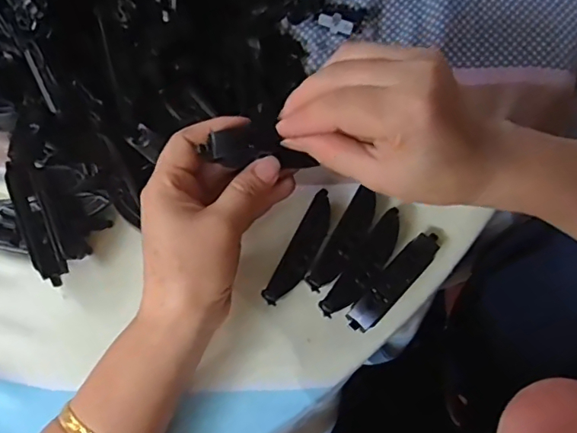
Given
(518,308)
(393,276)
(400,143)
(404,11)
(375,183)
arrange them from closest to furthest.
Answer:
(400,143), (375,183), (393,276), (404,11), (518,308)

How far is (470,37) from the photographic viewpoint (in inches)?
15.38

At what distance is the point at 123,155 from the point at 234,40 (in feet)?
0.372

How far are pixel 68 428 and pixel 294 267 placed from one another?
0.503 feet

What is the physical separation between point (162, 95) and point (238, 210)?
0.109m

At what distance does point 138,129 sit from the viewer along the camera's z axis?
13.29 inches

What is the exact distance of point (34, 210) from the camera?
324 millimetres

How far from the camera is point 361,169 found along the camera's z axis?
27.4 cm

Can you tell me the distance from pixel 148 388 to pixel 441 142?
18.9 cm

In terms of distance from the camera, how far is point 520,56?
0.384m

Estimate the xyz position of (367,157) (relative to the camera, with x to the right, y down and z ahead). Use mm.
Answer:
(41, -30, 270)

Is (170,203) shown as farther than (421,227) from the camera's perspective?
No

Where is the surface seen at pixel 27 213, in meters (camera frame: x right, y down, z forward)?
(-0.157, -0.001, 0.321)

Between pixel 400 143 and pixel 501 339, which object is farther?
pixel 501 339

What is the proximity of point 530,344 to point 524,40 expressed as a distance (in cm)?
25.6

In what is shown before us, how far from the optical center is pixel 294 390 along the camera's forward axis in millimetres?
316

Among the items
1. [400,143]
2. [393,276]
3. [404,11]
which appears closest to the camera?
[400,143]

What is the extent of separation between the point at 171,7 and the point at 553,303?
374 millimetres

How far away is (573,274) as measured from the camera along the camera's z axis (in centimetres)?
41.0

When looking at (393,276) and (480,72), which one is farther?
(480,72)

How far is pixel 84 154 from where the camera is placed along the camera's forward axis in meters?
0.346

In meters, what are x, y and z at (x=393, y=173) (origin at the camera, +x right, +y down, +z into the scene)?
(0.053, -0.021, 0.266)

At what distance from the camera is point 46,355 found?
326 mm
